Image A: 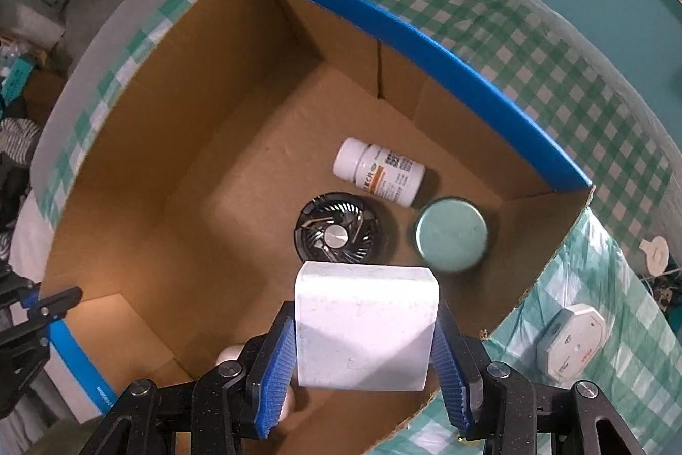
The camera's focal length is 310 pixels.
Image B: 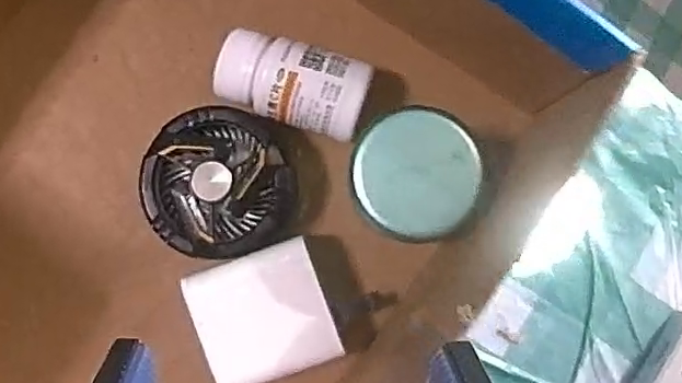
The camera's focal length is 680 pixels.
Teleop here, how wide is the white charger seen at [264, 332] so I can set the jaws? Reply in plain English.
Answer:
0.050 metres
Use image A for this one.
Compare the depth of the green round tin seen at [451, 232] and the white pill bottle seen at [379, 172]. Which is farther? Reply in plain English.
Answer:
It's the white pill bottle.
